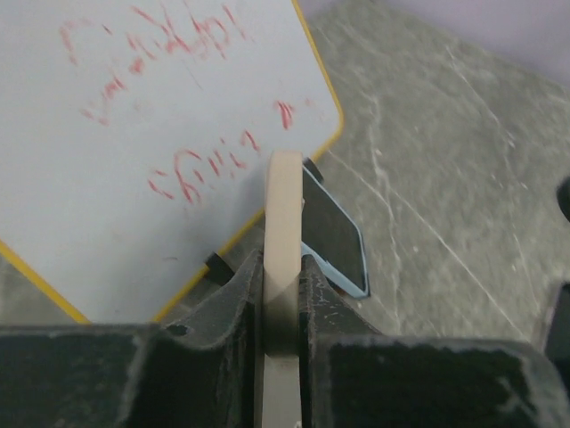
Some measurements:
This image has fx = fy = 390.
- distant one of the spot at [134, 223], the spot at [494, 69]: the spot at [494, 69]
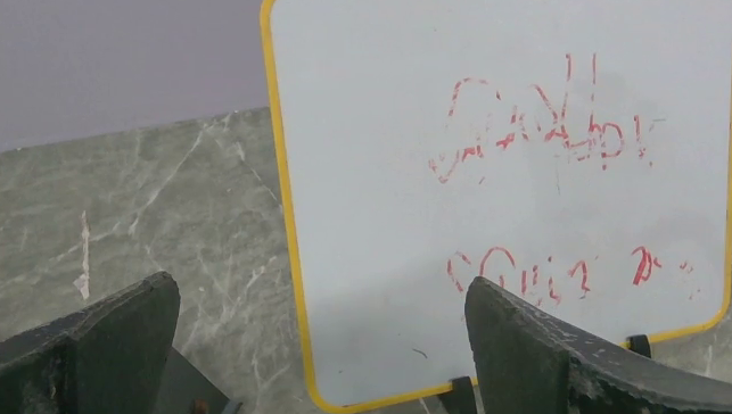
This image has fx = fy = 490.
- distant one of the spot at [540, 383], the spot at [202, 281]: the spot at [202, 281]
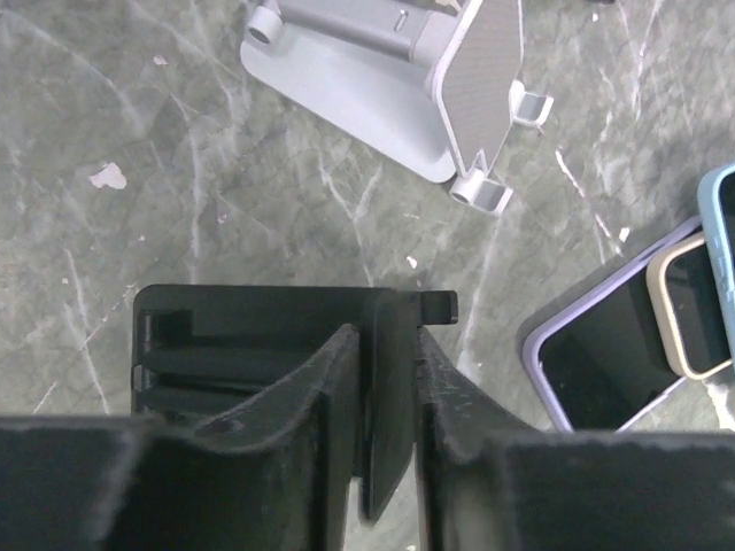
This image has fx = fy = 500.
- distant one of the spot at [154, 299], the spot at [285, 493]: the spot at [154, 299]
